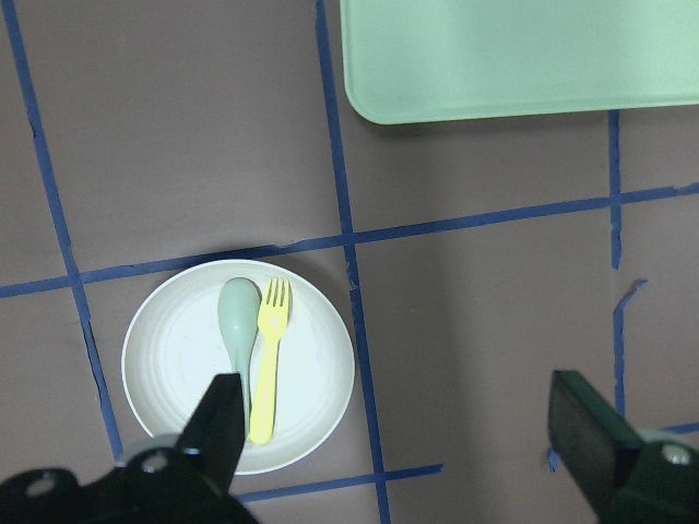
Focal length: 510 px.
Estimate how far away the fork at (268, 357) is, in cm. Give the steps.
Real size ≈ 16.3 cm
Edges: (259, 443), (277, 279)
Size in pixels = √((277 − 259)² + (443 − 279)²) = 165 px
Distance = focal length × real size ÷ size in pixels = 510 × 16.3 ÷ 165 = 50.4 cm
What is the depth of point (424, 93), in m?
0.457
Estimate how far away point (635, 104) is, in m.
0.460
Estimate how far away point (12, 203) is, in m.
0.474
